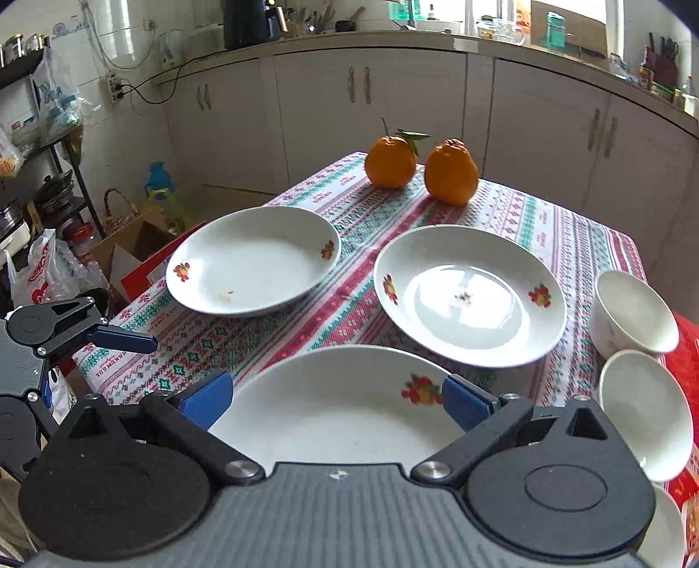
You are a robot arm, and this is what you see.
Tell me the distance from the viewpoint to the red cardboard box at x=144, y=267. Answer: It's 74.2 cm away.
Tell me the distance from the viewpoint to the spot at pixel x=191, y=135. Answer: It's 149.5 cm away.
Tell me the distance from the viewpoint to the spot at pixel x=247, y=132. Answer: It's 132.9 cm away.
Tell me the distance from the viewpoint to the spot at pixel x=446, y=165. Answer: It's 39.1 cm away.
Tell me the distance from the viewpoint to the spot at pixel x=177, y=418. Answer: It's 7.7 cm away.
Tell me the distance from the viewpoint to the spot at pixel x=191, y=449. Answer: It's 6.3 cm away.
